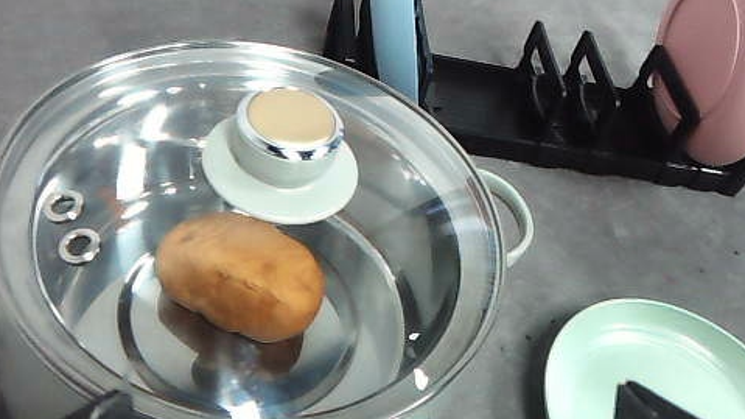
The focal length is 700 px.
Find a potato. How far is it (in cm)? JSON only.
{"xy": [230, 267], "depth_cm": 36.4}
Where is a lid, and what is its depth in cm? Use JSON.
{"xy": [103, 165], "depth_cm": 36.5}
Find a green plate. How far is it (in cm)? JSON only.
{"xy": [660, 345], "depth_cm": 52.8}
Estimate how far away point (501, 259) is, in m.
0.366
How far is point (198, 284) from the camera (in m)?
0.372
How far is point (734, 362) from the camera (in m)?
0.522
